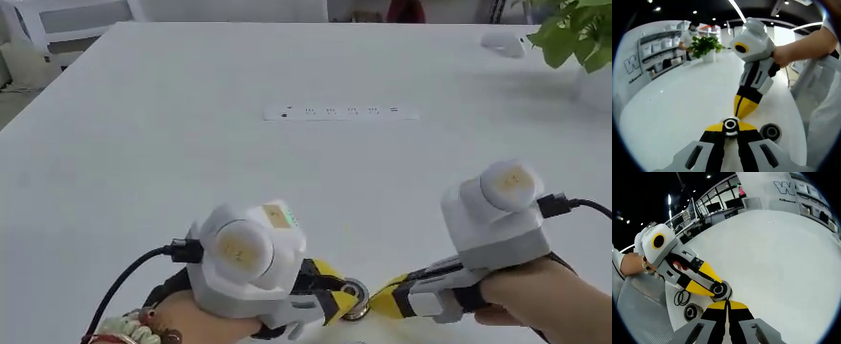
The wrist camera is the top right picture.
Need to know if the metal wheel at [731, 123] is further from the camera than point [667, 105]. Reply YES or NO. NO
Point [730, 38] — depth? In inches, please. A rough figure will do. 162 in
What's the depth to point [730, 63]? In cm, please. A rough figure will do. 58 cm
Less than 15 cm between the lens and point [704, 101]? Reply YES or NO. NO
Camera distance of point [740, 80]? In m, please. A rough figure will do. 0.17 m
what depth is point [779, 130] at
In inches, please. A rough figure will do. 4 in
